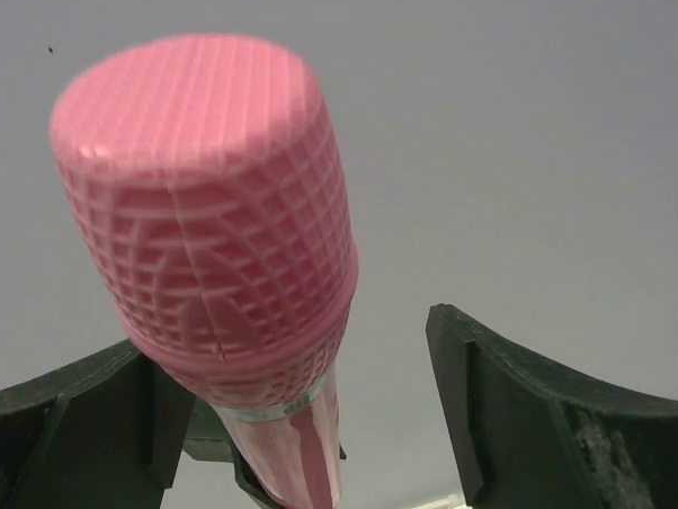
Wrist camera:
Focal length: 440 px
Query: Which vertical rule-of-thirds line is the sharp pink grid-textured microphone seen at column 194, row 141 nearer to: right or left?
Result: Left.
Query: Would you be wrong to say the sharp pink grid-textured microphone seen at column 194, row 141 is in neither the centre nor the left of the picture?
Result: Yes.
